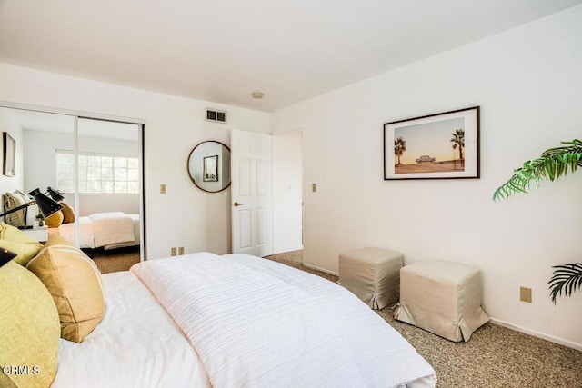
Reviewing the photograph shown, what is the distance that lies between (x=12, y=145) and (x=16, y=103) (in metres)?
0.44

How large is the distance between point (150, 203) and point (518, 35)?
13.6 ft

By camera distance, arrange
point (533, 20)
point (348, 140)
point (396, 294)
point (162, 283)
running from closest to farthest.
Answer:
point (162, 283) → point (533, 20) → point (396, 294) → point (348, 140)

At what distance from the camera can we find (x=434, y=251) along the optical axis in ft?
9.34

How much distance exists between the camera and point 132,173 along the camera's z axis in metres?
3.87

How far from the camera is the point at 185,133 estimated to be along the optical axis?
4125 millimetres

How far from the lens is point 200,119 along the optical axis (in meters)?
4.25

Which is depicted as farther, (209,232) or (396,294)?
(209,232)

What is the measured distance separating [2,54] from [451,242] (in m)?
4.51

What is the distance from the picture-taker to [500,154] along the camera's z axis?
242 cm

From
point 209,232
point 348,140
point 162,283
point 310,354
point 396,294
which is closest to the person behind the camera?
point 310,354

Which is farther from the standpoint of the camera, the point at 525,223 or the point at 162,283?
the point at 525,223

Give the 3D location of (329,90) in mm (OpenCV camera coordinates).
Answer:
(498, -1336, 3805)

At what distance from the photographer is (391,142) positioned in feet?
10.4

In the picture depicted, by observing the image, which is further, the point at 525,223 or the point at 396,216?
the point at 396,216

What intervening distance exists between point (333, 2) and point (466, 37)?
1266 mm

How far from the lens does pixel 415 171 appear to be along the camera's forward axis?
2.98 meters

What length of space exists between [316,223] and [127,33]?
9.67ft

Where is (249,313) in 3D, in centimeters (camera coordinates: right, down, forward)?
(-18, 51, 125)

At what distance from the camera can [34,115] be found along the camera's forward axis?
10.2 feet

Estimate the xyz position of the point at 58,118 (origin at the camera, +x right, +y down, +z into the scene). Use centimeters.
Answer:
(-257, -83, 326)

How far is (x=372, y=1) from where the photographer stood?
1.99m

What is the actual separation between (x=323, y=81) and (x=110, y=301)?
3.01 metres
